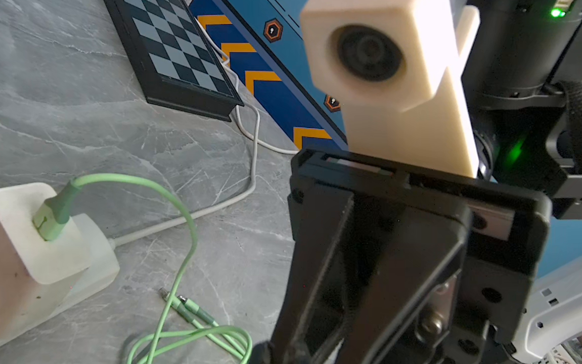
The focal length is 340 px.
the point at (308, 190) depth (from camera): 0.14 metres.
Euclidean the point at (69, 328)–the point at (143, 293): 0.06 metres.
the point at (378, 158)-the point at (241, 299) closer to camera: The point at (378, 158).
